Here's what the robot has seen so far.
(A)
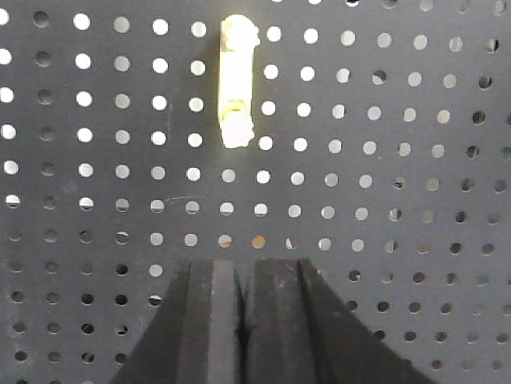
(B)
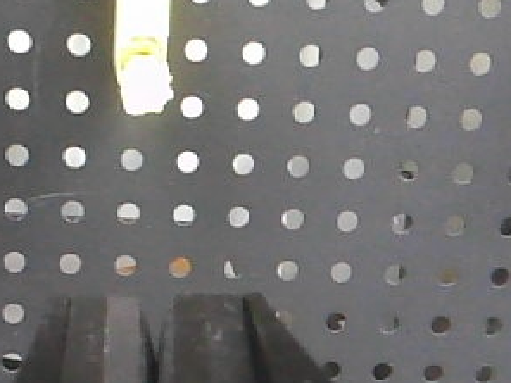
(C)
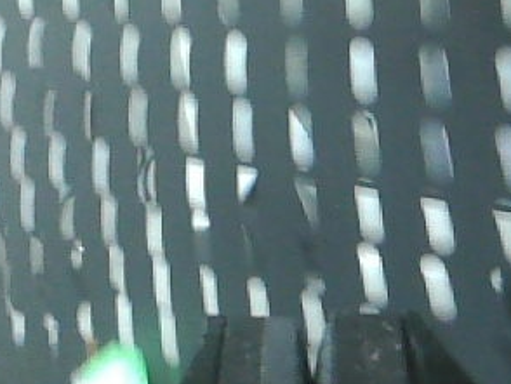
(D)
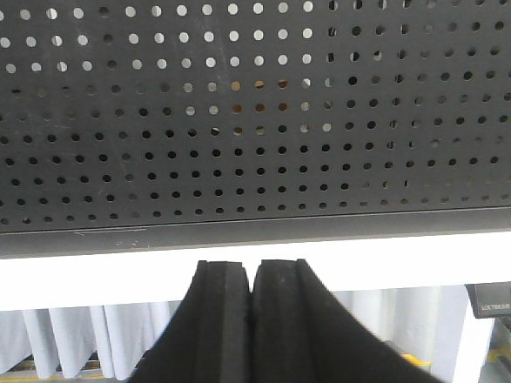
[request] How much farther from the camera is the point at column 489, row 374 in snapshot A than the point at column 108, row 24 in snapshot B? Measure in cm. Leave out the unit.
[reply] 6.4
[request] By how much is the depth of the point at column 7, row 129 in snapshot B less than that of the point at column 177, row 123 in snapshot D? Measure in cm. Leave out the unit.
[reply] 7.3
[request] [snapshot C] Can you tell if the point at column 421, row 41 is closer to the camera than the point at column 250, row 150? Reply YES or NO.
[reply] YES
